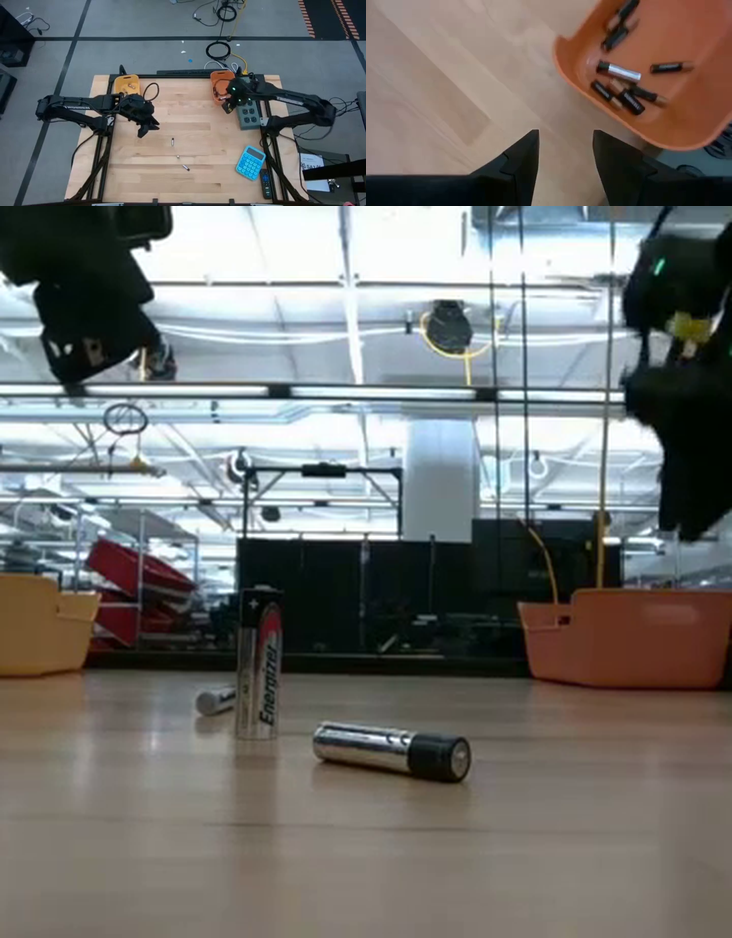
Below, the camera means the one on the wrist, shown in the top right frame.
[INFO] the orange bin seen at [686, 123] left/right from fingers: 11 cm to the right
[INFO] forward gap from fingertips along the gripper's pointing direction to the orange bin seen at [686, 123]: 5 cm
